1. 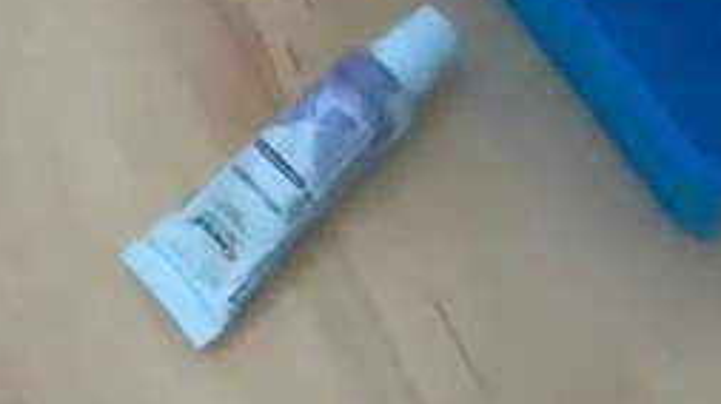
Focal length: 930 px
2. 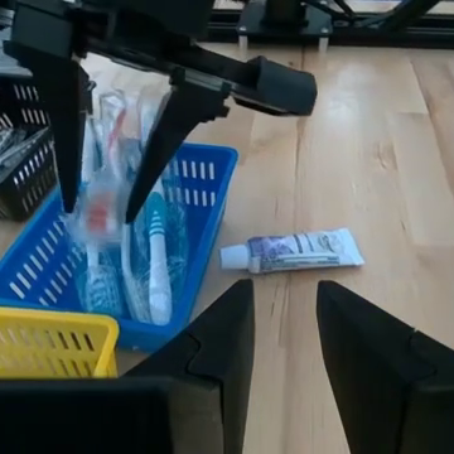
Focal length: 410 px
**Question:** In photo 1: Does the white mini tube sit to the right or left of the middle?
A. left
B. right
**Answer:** A. left

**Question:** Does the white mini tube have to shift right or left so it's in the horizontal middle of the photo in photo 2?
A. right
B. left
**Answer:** B. left

